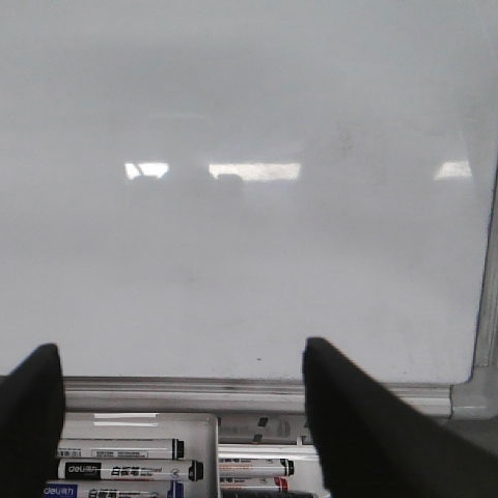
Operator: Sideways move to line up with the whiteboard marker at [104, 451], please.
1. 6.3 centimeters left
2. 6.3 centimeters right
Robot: 1
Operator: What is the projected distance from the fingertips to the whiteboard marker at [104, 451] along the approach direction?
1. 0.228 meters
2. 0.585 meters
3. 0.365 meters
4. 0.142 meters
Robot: 1
